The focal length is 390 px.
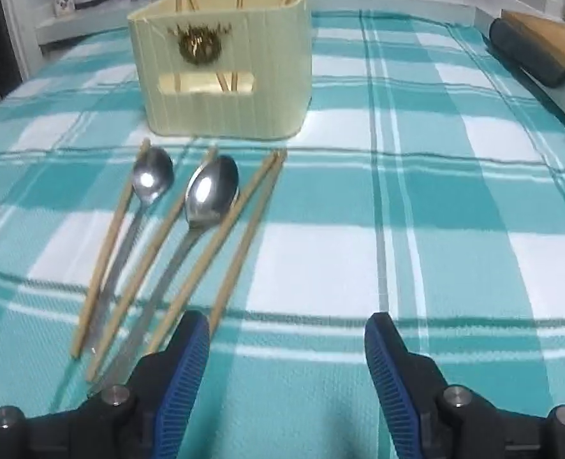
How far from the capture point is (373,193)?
0.291 m

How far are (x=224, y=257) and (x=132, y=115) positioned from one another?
258 mm

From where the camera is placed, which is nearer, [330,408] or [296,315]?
[330,408]

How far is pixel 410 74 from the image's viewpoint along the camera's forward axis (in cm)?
45.9

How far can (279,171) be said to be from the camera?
12.43 inches

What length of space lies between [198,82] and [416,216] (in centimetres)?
21.6

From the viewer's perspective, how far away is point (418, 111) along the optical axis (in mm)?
381

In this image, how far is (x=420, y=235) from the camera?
0.837ft

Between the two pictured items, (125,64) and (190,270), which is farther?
(125,64)

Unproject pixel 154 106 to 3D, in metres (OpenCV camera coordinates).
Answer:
(-0.123, -0.118, 0.350)

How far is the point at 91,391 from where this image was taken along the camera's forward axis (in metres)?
0.180

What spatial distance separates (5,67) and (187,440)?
3.301ft

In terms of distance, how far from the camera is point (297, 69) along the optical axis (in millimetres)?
324

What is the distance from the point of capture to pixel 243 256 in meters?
0.250

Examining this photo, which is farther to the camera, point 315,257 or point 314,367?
point 315,257

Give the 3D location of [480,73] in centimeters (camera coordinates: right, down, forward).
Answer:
(28.3, -22.0, 47.6)

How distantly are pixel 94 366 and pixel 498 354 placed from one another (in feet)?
0.728

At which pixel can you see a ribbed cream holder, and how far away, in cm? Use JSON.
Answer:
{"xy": [222, 74], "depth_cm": 31.6}
